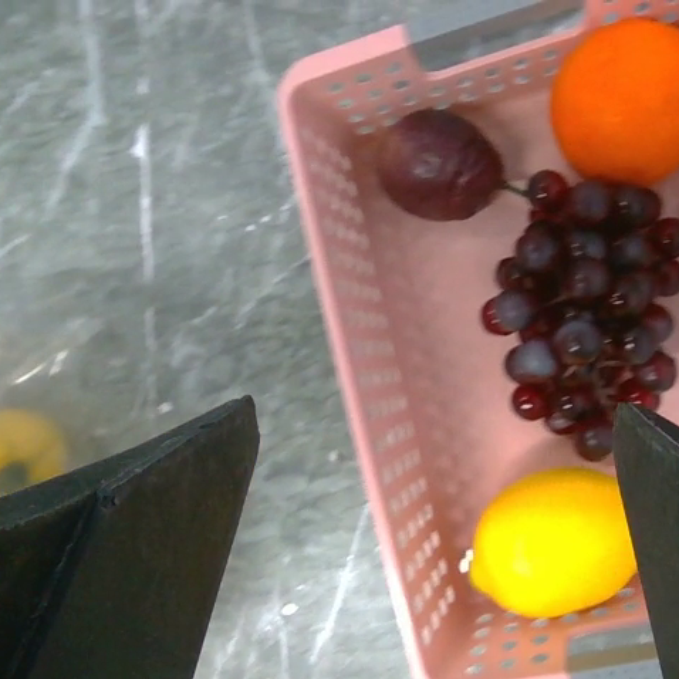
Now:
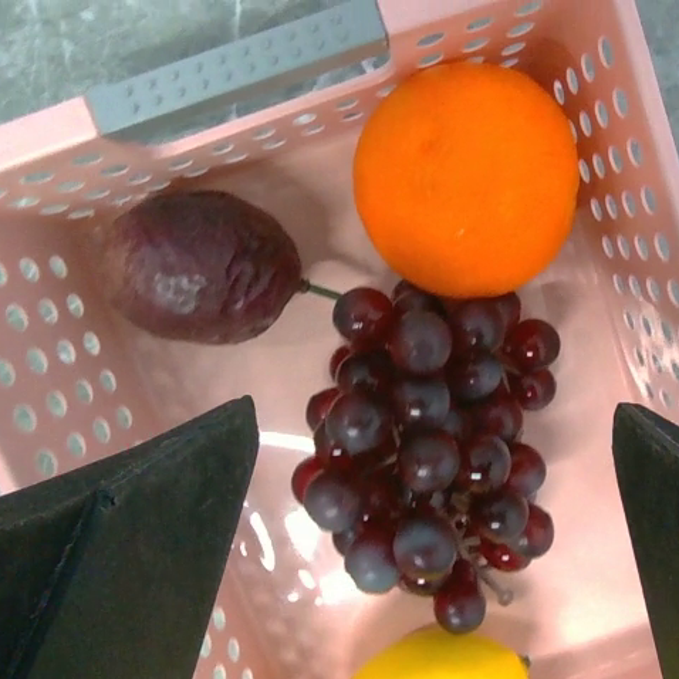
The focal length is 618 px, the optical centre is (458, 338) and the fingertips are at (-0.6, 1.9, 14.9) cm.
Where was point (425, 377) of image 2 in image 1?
[587, 229]
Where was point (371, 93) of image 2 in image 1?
[567, 46]
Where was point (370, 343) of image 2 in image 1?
[549, 207]
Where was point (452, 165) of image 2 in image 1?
[619, 74]
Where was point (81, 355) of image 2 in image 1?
[355, 220]
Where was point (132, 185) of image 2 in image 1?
[404, 106]
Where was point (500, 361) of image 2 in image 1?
[643, 240]
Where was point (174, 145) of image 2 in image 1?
[437, 73]
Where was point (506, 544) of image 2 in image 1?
[636, 367]
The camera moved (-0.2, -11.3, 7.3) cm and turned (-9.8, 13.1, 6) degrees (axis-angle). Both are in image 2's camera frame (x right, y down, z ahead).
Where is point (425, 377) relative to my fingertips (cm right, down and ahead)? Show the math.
Same point in image 1: (587, 229)
Lens distortion: small
Corrected for the turn = (587, 229) rotated by (9.8, -13.1, -6) degrees = (428, 113)
Disparity in y = 113 − 377 = -264 px
Pixels from centre = 113 − 338 = -225 px
Depth = (focal length × move down − pixels from centre × move ahead) ÷ disparity = (618 × (-11.3) − (-225) × 7.3) ÷ (-264) = (-6983.4 − (-1642.5)) ÷ (-264) = -5340.9 ÷ (-264) = 20.2 cm
Right of the camera = (x − centre x) × depth ÷ focal length = (425 − 458) × 20.2 ÷ 618 = -1.1 cm
Down from the camera = (y − centre y) × depth ÷ focal length = (377 − 338) × 20.2 ÷ 618 = 1.3 cm
From the fingertips = (right, down, depth) − fingertips = (-1.1, 1.3, 20.2) − (-0.6, 1.9, 14.9) = (-0.5, -0.6, 5.3) cm
Between the fingers? no
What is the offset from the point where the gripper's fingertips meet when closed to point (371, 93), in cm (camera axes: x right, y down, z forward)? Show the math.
Same point in image 1: (567, 46)
Lens distortion: small
Corrected for the turn = (567, 46) rotated by (9.8, -13.1, -6) degrees = (388, -96)
Disparity in y = -96 − 93 = -189 px
Pixels from centre = -96 − 338 = -434 px
Depth = (focal length × move down − pixels from centre × move ahead) ÷ disparity = (618 × (-11.3) − (-434) × 7.3) ÷ (-189) = (-6983.4 − (-3168.2)) ÷ (-189) = -3815.2 ÷ (-189) = 20.2 cm
Right of the camera = (x − centre x) × depth ÷ focal length = (371 − 458) × 20.2 ÷ 618 = -2.8 cm
Down from the camera = (y − centre y) × depth ÷ focal length = (93 − 338) × 20.2 ÷ 618 = -8.0 cm
From the fingertips = (right, down, depth) − fingertips = (-2.8, -8.0, 20.2) − (-0.6, 1.9, 14.9) = (-2.2, -9.9, 5.3) cm
Between the fingers? no
